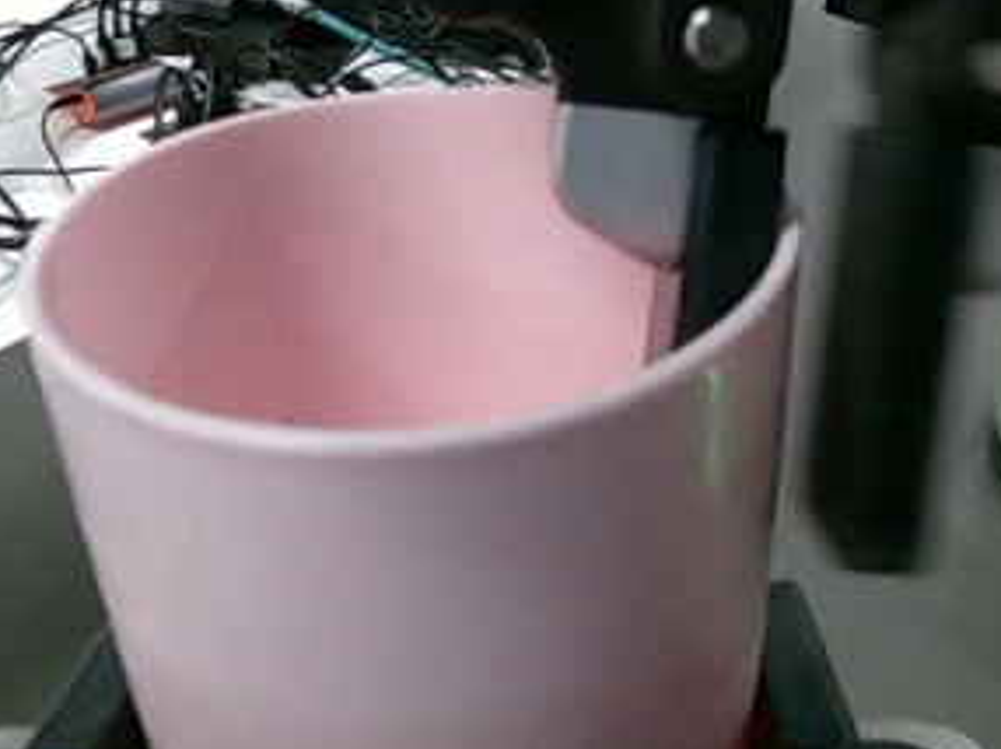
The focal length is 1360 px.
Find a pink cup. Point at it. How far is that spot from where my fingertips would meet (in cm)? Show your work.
Where the fingertips would meet: at (472, 706), depth ≈ 16.4 cm
Pink cup: at (425, 547), depth ≈ 9.2 cm
Ahead = object depth - fingertip depth = 9.2 - 16.4 = -7.2 cm
Right of the fingertips ≈ 0.1 cm
Down from the fingertips ≈ -3.8 cm
Straight-line distance = sqrt(ahead^2 + right^2 + down^2) = sqrt((-7.2)^2 + 0.1^2 + (-3.8)^2) = 8.1 cm
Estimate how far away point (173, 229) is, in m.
0.137
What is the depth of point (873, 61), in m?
0.126
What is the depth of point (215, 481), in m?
0.092
